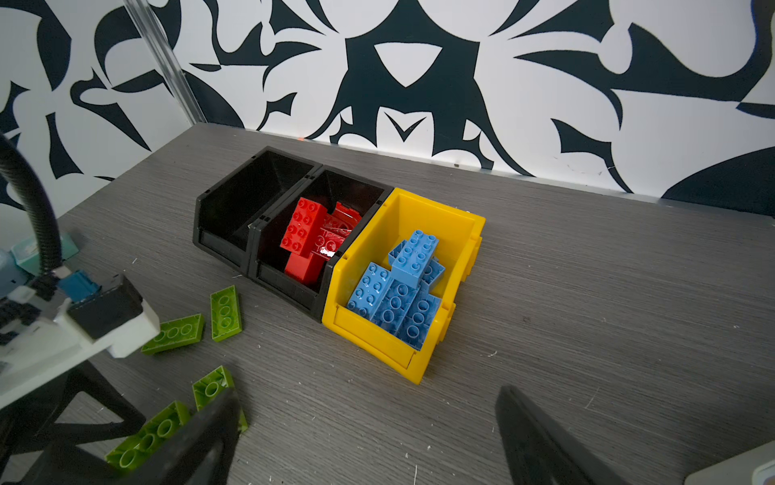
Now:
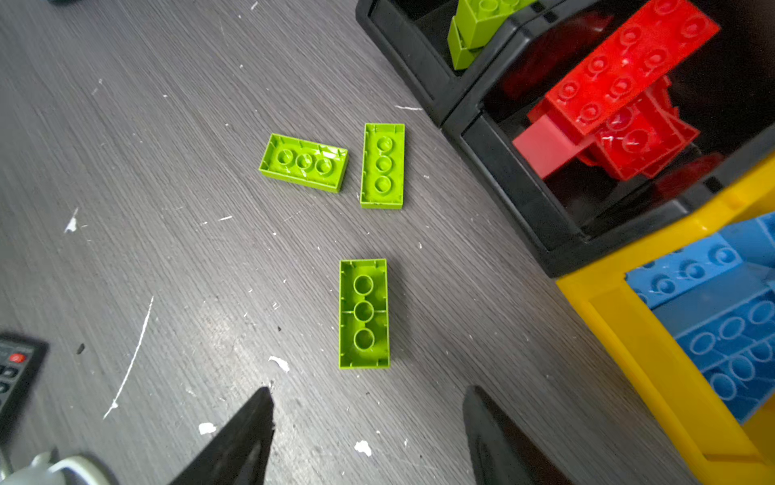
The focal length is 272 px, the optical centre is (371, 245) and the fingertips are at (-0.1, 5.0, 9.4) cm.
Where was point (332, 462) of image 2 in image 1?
out of view
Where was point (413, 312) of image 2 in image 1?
[261, 388]
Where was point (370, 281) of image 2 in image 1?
[216, 384]
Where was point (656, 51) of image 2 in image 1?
[305, 217]
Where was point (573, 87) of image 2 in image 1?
[286, 239]
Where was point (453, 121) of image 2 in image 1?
[251, 272]
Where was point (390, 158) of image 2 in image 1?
[229, 306]
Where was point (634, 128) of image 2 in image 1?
[330, 241]
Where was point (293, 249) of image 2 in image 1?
[172, 392]
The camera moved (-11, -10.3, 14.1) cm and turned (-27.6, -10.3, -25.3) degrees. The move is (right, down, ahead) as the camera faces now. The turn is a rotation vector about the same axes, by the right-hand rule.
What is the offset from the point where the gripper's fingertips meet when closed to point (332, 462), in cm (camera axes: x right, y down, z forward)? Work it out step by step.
In image 1: out of view, so can't triangulate
Depth by eye ~ 17.4 cm
Right of the camera ~ -2.4 cm
Down from the camera ~ 13.1 cm
From the fingertips = (right, down, depth) - fingertips = (-2.4, 13.1, 17.4) - (-0.1, 5.0, 9.4) = (-2.3, 8.1, 8.0) cm
Between the fingers? no
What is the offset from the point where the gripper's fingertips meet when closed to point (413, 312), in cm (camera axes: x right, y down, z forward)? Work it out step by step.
In image 1: (261, 388)
Lens distortion: small
Corrected for the turn = (261, 388) rotated by (27.6, 10.3, 25.3) degrees = (304, 204)
Shift in x = 304 - 413 = -109 px
Pixels from centre = 304 - 371 = -67 px
Depth = (focal length * move right - pixels from centre * move ahead) / shift = (272 * (-11) - (-67) * 14.1) / (-109) = (-2992 - (-944.7)) / (-109) = -2047.3 / (-109) = 18.8 cm
Right of the camera ~ 3.0 cm
Down from the camera ~ 4.3 cm
From the fingertips = (right, down, depth) - fingertips = (3.0, 4.3, 18.8) - (-0.1, 5.0, 9.4) = (3.1, -0.7, 9.4) cm
Between the fingers? no
